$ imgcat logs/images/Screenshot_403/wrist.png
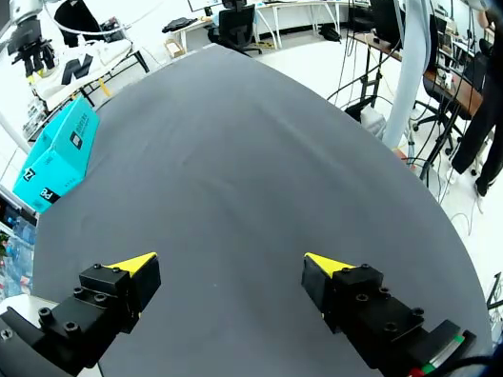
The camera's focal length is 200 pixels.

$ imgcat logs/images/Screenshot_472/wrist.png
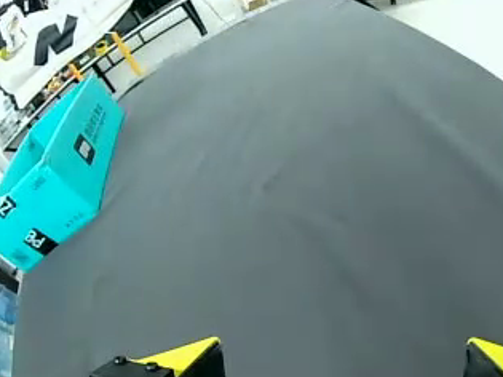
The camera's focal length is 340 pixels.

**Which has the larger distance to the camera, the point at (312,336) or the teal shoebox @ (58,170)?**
The teal shoebox @ (58,170)

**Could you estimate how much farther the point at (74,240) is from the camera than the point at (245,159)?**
Approximately 0.113 metres

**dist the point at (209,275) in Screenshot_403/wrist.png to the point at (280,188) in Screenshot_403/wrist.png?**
Approximately 0.173 metres

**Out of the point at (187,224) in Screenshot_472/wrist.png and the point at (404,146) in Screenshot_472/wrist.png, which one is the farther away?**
The point at (187,224) in Screenshot_472/wrist.png

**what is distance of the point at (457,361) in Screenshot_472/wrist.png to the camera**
Approximately 0.195 metres

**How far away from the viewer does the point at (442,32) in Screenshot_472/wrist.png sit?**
Approximately 1.859 metres

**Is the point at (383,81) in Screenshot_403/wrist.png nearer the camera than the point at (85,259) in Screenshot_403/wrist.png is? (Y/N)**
N

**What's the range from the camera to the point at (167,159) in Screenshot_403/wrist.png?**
Approximately 0.410 metres

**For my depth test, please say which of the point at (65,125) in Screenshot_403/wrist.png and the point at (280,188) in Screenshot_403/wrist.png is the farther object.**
The point at (65,125) in Screenshot_403/wrist.png

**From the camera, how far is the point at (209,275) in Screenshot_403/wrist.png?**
Approximately 0.263 metres

